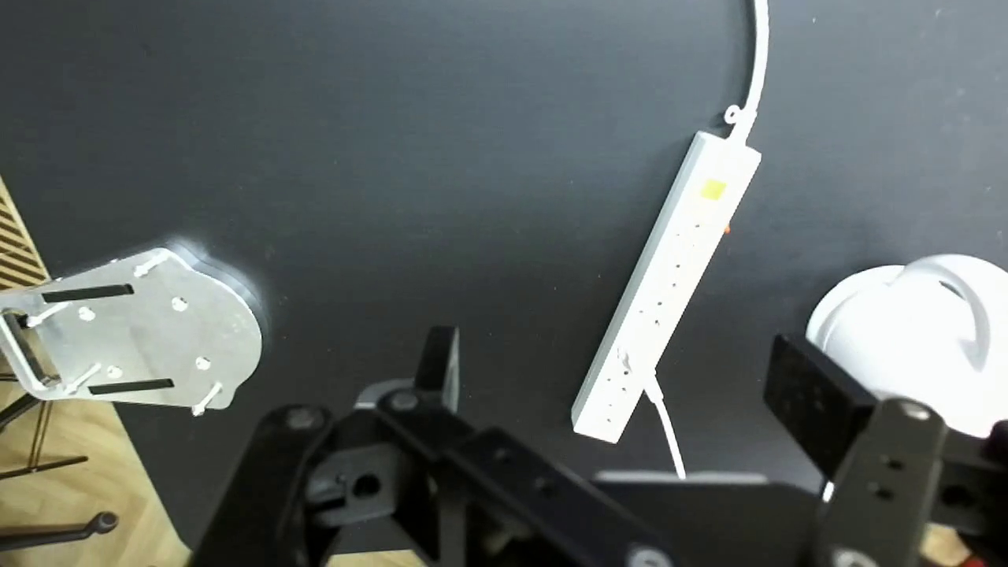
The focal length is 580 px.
* **the power strip near (722, 162) real width:** 5.9 centimetres
* **the power strip near (722, 162)-the metal plate fixture near (145, 329) closer to camera:** the power strip
* **the power strip near (722, 162) actual length:** 33.8 centimetres
